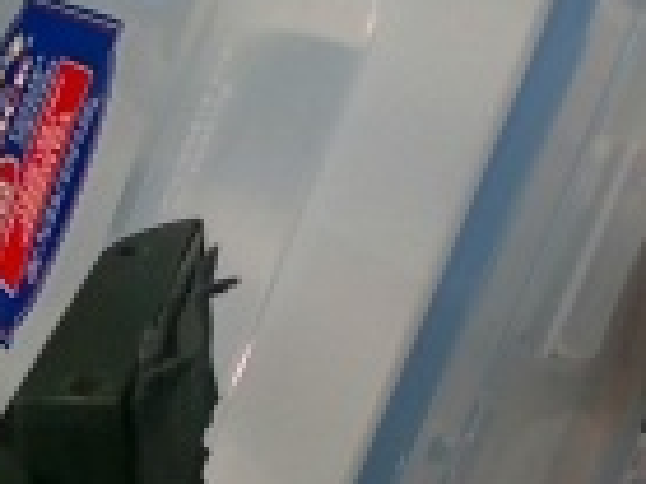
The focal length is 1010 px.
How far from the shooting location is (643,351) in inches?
3.80

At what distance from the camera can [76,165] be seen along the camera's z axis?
196 millimetres

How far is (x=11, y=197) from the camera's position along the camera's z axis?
0.213 meters

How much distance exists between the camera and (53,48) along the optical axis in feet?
0.693

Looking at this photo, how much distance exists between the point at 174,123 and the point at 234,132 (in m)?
0.018

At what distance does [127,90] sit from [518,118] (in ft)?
0.385

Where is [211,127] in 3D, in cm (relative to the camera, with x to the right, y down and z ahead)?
(-1.8, -1.9, 16.6)

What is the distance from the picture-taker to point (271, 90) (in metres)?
0.152

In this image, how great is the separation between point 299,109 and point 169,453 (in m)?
0.074

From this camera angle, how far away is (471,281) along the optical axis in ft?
0.270

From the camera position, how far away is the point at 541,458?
0.090m

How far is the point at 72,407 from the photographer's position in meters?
0.070

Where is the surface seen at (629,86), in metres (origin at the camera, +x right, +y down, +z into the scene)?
(0.025, -0.013, 0.083)

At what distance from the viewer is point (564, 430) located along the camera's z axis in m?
0.091

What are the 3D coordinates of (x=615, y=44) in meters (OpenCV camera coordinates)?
(0.024, -0.016, 0.082)
